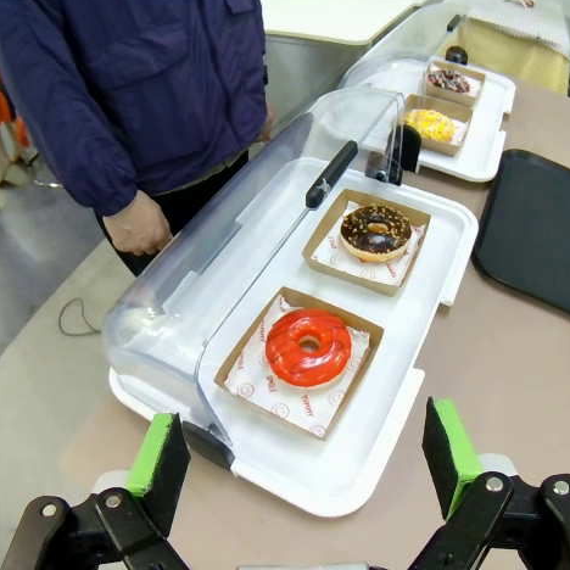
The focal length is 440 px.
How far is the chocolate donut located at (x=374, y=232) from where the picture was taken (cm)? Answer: Its depth is about 56.2 centimetres.
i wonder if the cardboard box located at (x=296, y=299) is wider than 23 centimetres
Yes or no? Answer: No.
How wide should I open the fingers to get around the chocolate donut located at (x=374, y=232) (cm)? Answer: Roughly 9.4 centimetres.
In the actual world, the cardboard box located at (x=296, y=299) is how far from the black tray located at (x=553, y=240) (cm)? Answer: I'd say 41.2 centimetres.
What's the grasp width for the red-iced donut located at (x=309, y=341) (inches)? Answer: Best guess: 3.4 inches.
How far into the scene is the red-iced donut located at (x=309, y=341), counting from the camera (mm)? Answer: Roughly 468 millimetres from the viewpoint.
